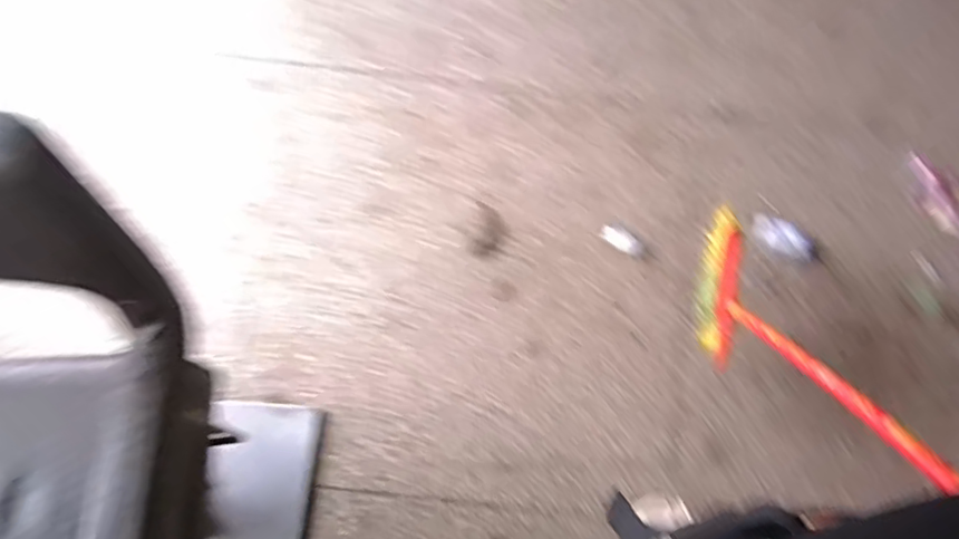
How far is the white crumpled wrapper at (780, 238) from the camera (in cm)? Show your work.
Endpoints: (751, 225), (817, 253)
Actual span ≈ 15.8 cm
Span in pixels = sqrt((817 - 751)^2 + (253 - 225)^2) = 72 px
Focal length ≈ 670 px
Depth = focal length * actual span / span in pixels = 670 * 15.8 / 72 = 147.0 cm
